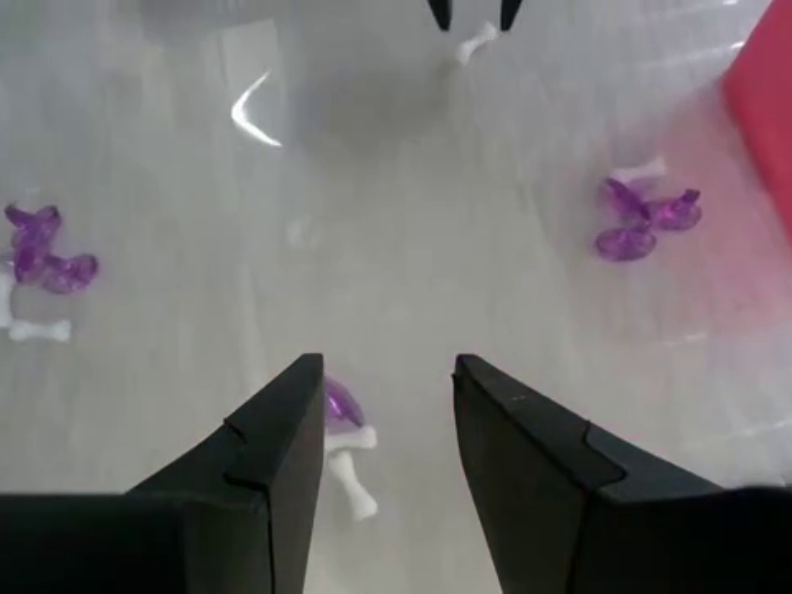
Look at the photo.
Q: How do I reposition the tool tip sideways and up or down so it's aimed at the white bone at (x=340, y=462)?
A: 1.4 centimetres to the left, 7.6 centimetres down
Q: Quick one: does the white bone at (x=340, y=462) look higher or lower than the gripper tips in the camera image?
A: lower
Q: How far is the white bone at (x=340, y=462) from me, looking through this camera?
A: 20.4 centimetres
